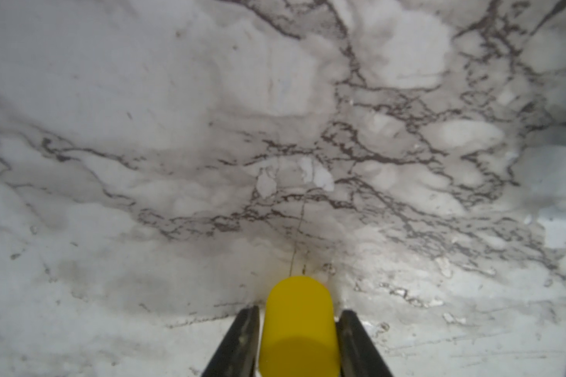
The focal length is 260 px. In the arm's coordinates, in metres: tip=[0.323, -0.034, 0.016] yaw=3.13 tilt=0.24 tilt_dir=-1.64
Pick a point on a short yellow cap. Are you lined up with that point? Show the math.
Short yellow cap: at (298, 337)
Going straight down, the gripper lands at: (293, 319)
Error right in the image: about 0.002 m
Error up in the image: about 0.009 m, after correcting for the viewing angle (in raw pixels, the point is below the landing spot)
Image right, in the arm's axes = (cos(yaw), sin(yaw)) = (cos(3.13), sin(3.13)) = (-1.000, 0.012)
Image up, in the arm's axes = (-sin(yaw), cos(yaw)) = (-0.012, -1.000)
Move = error right * image right + error up * image up = 0.002 * (-1.000, 0.012) + 0.009 * (-0.012, -1.000) = (-0.002, -0.009) m
New position = tip + move = (0.323, -0.034) + (-0.002, -0.009) = (0.321, -0.043) m
Distance to move = sqrt((-0.002)^2 + (-0.009)^2) = 0.009 m
Lined up (within 0.02 m)? 0.009 < 0.02, so yes
